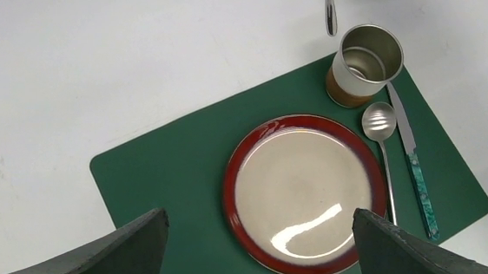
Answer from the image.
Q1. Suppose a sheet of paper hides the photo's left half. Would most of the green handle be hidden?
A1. No

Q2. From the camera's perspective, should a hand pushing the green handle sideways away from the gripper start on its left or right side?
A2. Left

